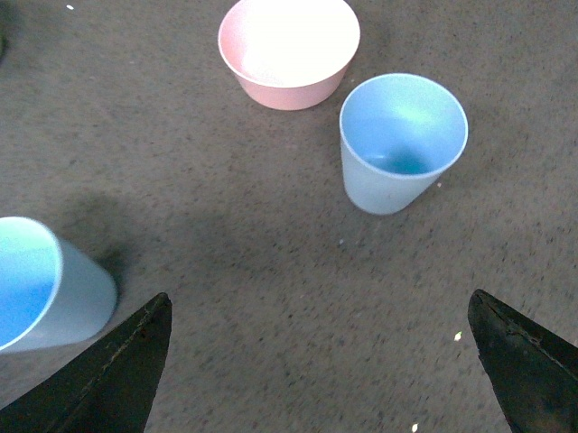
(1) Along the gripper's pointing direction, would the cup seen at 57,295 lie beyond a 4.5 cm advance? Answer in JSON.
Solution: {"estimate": true}
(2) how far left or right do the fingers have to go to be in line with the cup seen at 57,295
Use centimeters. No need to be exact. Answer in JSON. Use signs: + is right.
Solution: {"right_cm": -13}
